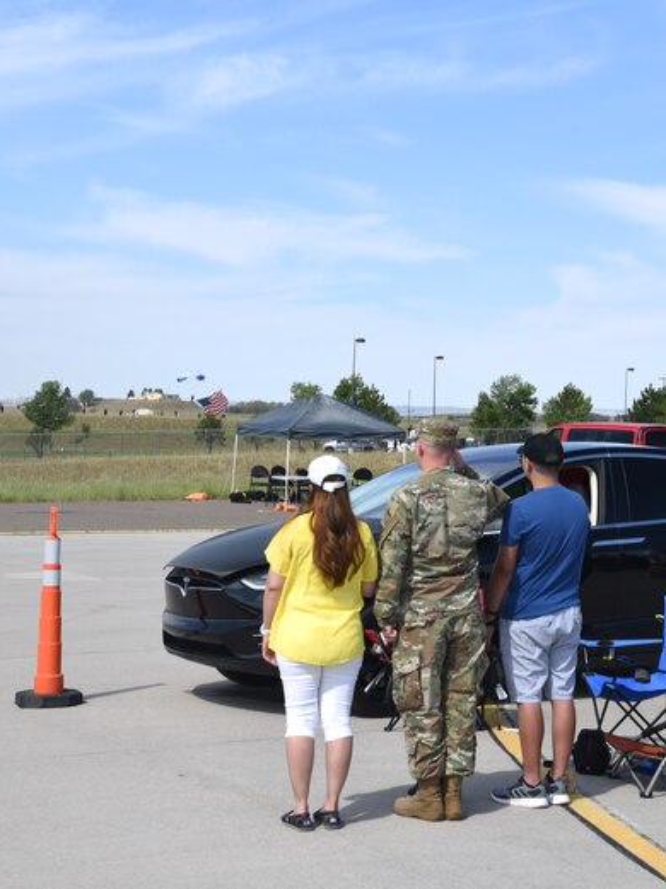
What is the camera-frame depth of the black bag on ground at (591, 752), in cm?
750.4
